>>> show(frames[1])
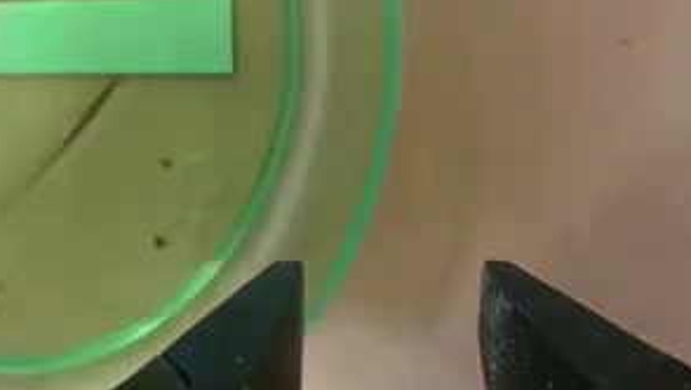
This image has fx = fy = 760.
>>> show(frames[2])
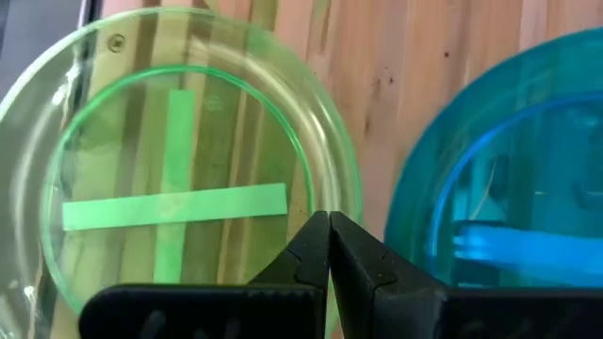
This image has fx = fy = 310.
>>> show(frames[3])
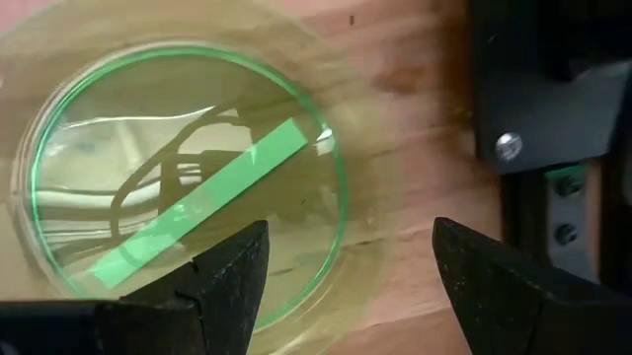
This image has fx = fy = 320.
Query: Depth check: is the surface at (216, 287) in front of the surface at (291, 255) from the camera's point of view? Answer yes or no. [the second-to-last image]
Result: Yes.
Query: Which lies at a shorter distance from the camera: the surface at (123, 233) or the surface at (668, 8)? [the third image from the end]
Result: Pretty sure it's the surface at (668, 8).
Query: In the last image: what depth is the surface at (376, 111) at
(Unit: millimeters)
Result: That's 137 millimeters.
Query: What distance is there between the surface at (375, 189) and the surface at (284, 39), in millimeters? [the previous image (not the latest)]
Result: About 168 millimeters.
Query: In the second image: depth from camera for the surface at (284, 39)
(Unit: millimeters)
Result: The surface at (284, 39) sits about 294 millimeters away.
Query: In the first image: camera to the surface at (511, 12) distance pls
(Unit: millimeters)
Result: It's 112 millimeters away.
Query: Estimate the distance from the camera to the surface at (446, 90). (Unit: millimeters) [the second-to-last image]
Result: The surface at (446, 90) sits about 273 millimeters away.
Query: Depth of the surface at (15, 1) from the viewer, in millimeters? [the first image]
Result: The surface at (15, 1) sits about 128 millimeters away.
